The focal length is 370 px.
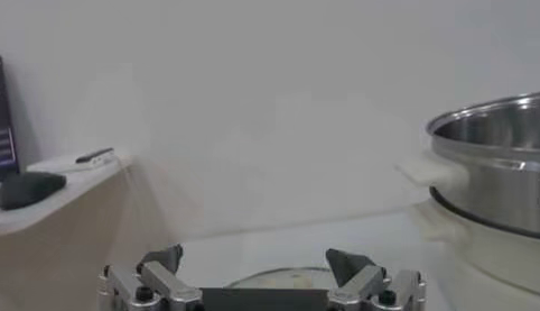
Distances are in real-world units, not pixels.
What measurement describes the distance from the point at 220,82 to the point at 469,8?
1.465ft

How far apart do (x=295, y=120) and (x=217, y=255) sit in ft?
0.97

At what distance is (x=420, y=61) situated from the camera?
26.37 inches

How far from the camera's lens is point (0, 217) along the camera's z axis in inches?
17.43

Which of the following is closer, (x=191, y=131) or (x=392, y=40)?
(x=392, y=40)

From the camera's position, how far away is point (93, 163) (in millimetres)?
652

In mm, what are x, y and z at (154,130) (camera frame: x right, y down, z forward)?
(-237, -50, 736)

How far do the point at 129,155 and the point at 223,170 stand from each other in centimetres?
19.9

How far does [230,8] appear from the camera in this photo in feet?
2.21

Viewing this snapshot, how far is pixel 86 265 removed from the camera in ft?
2.68

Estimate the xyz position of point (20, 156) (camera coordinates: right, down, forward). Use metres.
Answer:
(-0.549, 0.002, 0.766)

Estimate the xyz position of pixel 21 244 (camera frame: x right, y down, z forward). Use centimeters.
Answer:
(-58.3, 20.8, 81.3)

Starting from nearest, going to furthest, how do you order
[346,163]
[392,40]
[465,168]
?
[465,168] < [392,40] < [346,163]

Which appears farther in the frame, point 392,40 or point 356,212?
point 356,212

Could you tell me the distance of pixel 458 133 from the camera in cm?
47.9

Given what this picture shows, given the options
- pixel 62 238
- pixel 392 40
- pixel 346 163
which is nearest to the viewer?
pixel 392 40

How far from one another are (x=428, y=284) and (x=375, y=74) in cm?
36.2

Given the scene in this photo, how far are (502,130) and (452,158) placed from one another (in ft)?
0.57

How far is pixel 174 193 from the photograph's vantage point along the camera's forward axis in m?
0.76

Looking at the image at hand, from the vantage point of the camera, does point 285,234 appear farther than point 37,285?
No

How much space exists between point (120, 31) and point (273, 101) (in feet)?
1.07

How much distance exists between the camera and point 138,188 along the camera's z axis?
76.7 cm

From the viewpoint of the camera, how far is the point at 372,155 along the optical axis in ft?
2.35
